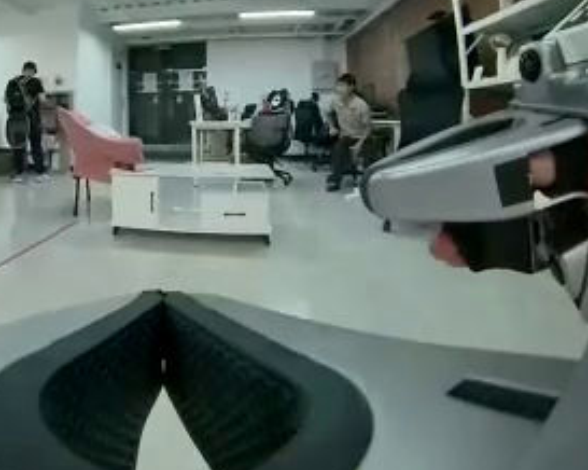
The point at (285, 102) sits 400 centimetres from the camera.
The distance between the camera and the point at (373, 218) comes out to 274 centimetres.
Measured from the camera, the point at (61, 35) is 323 centimetres away.
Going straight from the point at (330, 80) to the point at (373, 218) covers 334 centimetres.
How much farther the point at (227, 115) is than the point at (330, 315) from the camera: 216 centimetres.
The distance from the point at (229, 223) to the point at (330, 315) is 85 centimetres.
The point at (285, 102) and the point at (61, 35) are 347 centimetres apart.
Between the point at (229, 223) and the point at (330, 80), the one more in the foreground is the point at (229, 223).
